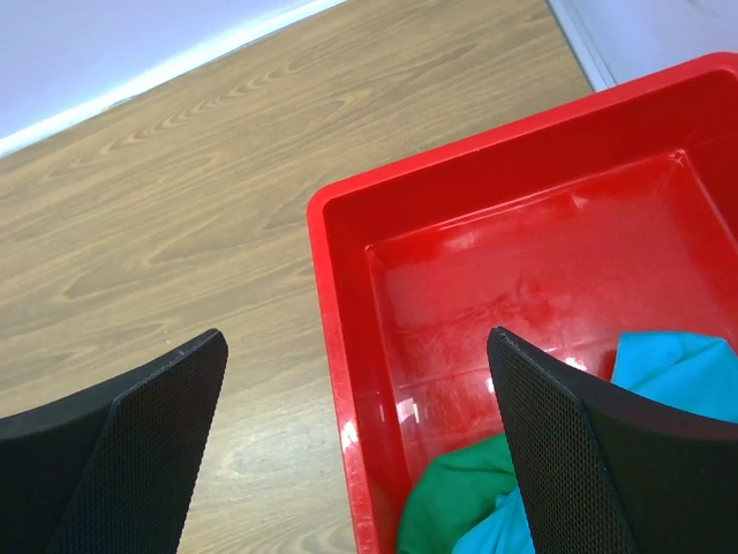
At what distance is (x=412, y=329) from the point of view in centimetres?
34.4

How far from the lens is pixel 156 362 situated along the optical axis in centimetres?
11.5

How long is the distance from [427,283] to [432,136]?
14.2cm

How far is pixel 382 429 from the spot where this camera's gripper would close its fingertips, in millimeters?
173

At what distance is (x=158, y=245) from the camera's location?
461mm

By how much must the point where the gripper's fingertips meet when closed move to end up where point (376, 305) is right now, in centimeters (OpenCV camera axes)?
(0.9, 0.1, 20.7)

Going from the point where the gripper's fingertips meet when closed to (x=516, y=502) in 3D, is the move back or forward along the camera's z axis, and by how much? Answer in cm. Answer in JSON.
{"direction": "forward", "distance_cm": 9.7}

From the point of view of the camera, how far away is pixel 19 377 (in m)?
0.459

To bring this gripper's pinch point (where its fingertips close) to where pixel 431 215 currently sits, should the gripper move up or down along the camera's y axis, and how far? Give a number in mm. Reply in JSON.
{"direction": "up", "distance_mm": 70}

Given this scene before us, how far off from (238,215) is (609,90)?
328 millimetres

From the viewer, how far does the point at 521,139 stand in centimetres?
29.8

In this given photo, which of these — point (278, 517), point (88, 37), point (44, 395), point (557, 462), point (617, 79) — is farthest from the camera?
point (88, 37)

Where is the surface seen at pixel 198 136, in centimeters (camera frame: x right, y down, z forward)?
(-19.1, -15.7, 49.5)

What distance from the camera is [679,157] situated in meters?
0.326

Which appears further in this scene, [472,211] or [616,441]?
[472,211]

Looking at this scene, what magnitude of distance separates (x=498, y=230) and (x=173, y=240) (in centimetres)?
31.8

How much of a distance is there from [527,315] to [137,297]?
0.366 m

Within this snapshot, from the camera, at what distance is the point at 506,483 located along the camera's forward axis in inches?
10.30

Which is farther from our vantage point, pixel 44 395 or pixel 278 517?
pixel 44 395

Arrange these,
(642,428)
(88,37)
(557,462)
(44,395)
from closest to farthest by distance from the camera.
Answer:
(642,428) → (557,462) → (44,395) → (88,37)

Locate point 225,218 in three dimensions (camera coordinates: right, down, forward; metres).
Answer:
(-0.145, -0.060, 0.446)

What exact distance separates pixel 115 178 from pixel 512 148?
44.2cm

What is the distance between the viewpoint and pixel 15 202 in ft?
1.819

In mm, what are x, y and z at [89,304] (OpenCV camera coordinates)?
(-292, 26, 464)

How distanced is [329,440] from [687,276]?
0.278 metres

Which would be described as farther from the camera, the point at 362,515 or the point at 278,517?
the point at 278,517

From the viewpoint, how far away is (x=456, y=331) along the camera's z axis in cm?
33.4
